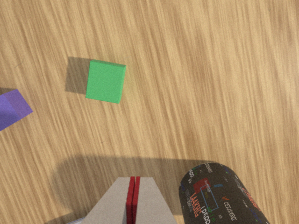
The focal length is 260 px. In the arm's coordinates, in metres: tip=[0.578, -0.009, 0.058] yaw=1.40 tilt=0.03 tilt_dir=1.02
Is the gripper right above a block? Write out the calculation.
Block: at (105, 81)
Where the gripper would land: (140, 124)
Gap right in the picture ≈ -0.029 m
Gap up in the picture ≈ 0.047 m
Picture right, in the arm's axes = (cos(yaw), sin(yaw)) = (cos(1.40), sin(1.40)) = (0.170, 0.985)
Picture up, in the arm's axes = (-sin(yaw), cos(yaw)) = (-0.985, 0.170)
Move = gap right · picture right + gap up · picture up = -0.029 · (0.170, 0.985) + 0.047 · (-0.985, 0.170) = (-0.051, -0.021) m
Goal = tip + move = (0.578, -0.009) + (-0.051, -0.021) = (0.527, -0.030) m
Distance to move = √((-0.051)² + (-0.021)²) = 0.055 m
Lined up (within 0.02 m)? 0.055 ≥ 0.02, so no
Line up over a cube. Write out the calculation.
Cube: at (13, 108)
Where the gripper would land: (140, 124)
Gap right in the picture ≈ -0.112 m
Gap up in the picture ≈ 0.023 m
Picture right, in the arm's axes = (cos(yaw), sin(yaw)) = (cos(1.40), sin(1.40)) = (0.170, 0.985)
Picture up, in the arm's axes = (-sin(yaw), cos(yaw)) = (-0.985, 0.170)
Move = gap right · picture right + gap up · picture up = -0.112 · (0.170, 0.985) + 0.023 · (-0.985, 0.170) = (-0.042, -0.106) m
Goal = tip + move = (0.578, -0.009) + (-0.042, -0.106) = (0.536, -0.115) m
Distance to move = √((-0.042)² + (-0.106)²) = 0.114 m
Lined up to begin with (within 0.02 m)? 0.114 ≥ 0.02, so no
